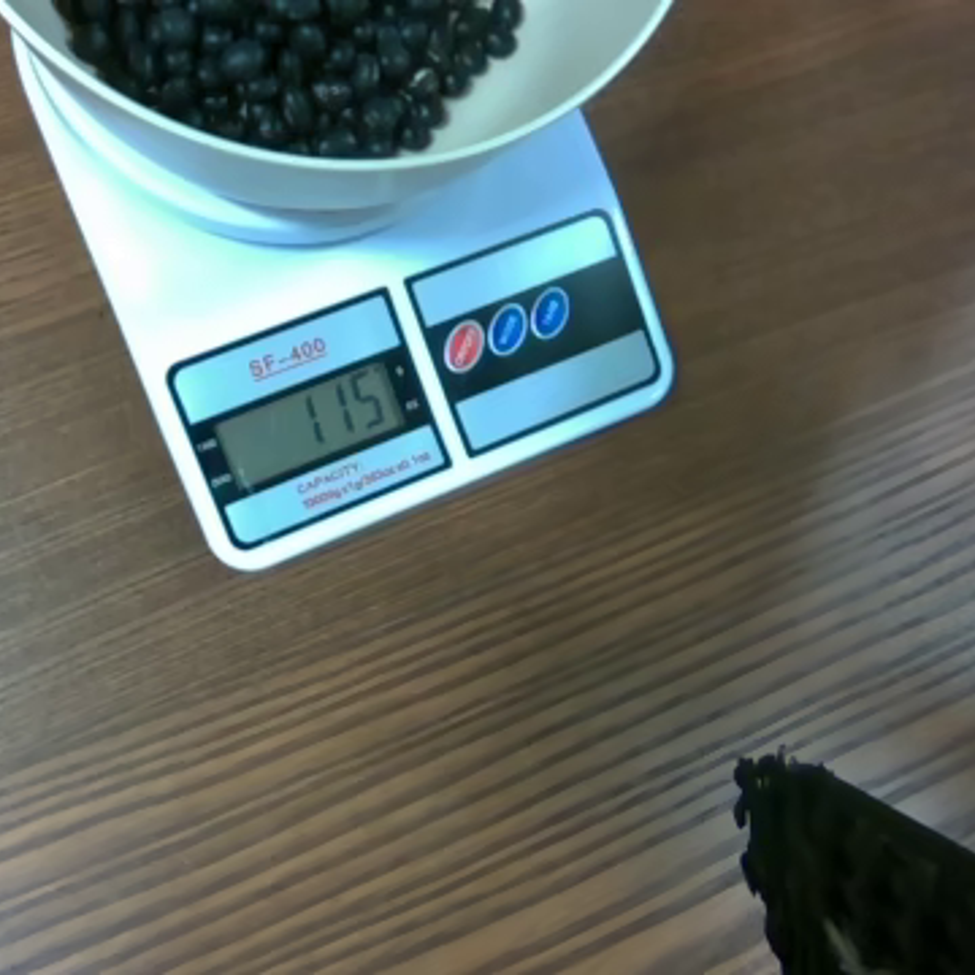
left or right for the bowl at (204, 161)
It's left for the bowl at (204, 161).
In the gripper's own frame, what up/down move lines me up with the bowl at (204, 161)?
Go 5.4 cm up.
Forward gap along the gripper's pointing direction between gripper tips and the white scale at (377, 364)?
17.2 cm forward.
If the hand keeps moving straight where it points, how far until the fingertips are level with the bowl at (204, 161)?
11.6 cm in the pointing direction.
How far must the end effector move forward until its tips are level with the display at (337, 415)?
Estimated 16.4 cm.
